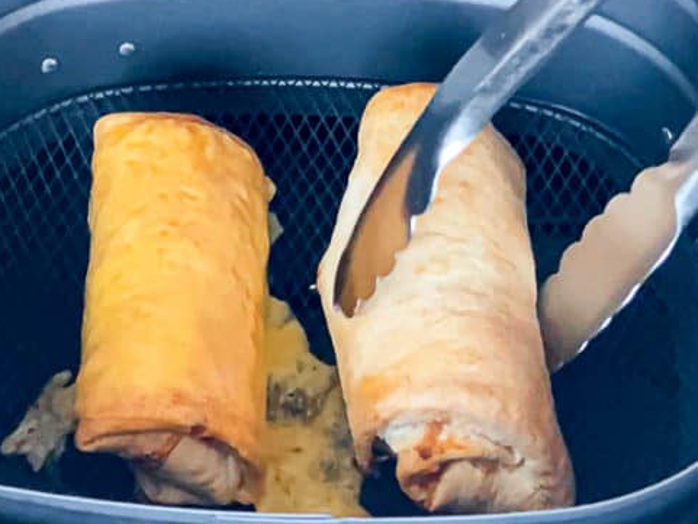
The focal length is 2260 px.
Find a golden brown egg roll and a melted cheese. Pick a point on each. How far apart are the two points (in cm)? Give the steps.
Golden brown egg roll: at (450, 334), depth: about 50.3 cm
Melted cheese: at (305, 428), depth: about 53.9 cm
Offset across the image: about 3.9 cm
Depth offset = 53.9 - 50.3 = 3.6 cm
Total distance = sqrt(offset across the image^2 + depth offset^2) = sqrt(3.9^2 + 3.6^2) = 5.3 cm
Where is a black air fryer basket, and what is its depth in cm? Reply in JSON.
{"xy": [295, 87], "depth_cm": 57.1}
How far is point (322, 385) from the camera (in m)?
0.544
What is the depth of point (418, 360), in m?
0.500
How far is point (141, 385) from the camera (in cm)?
49.9
